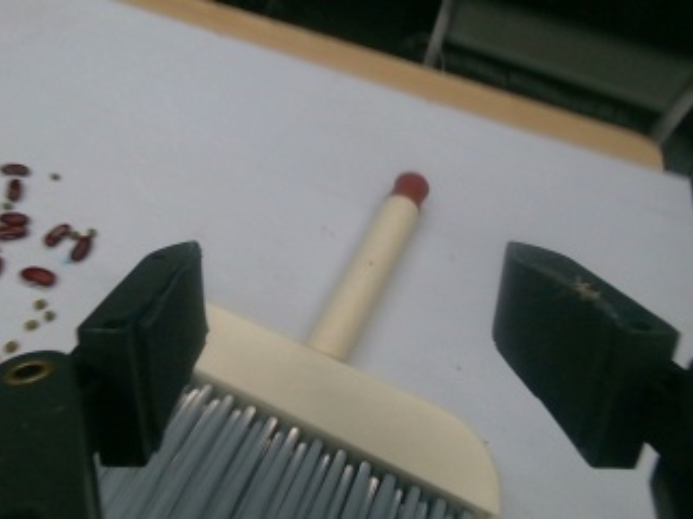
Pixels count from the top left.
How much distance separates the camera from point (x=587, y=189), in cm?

34.7cm

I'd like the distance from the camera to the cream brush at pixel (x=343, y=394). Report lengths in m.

0.185m

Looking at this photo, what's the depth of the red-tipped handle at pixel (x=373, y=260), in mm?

259mm

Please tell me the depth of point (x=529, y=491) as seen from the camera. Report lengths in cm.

19.7cm

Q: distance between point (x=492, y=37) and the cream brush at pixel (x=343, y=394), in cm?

162.1cm

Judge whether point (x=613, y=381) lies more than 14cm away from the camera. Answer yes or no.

no

